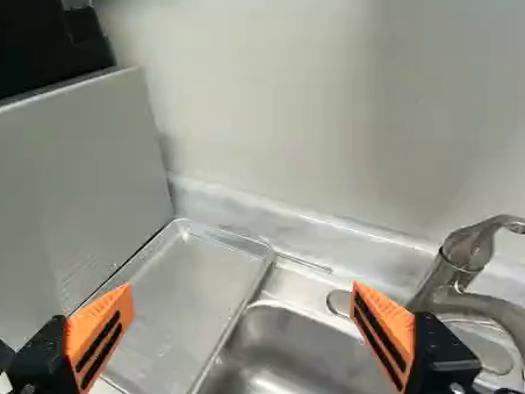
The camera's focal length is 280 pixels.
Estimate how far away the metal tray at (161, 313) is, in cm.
49.0
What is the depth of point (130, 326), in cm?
44.8
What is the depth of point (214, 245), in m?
0.58
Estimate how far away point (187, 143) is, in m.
0.56
